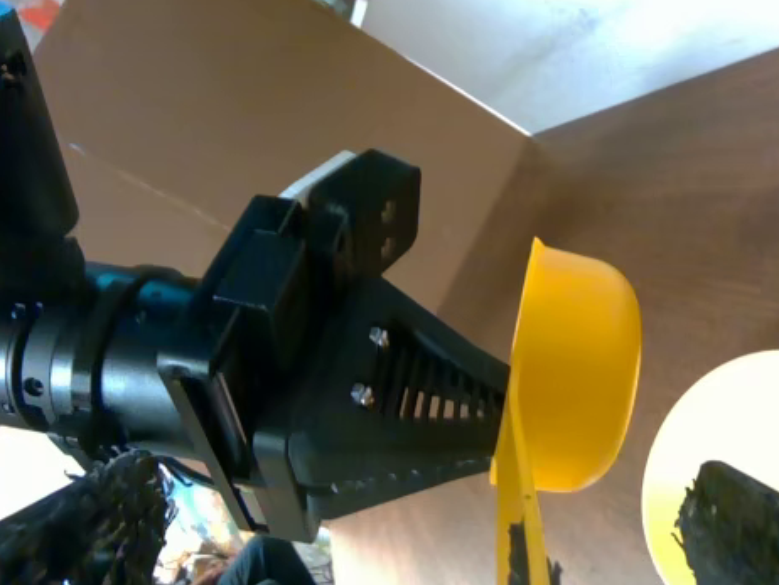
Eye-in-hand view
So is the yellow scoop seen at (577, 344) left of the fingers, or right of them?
Right.

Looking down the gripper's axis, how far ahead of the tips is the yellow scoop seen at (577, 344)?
~4.3 cm.

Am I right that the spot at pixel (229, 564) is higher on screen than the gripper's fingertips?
No.

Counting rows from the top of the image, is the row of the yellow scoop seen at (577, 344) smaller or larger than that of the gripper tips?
Smaller.

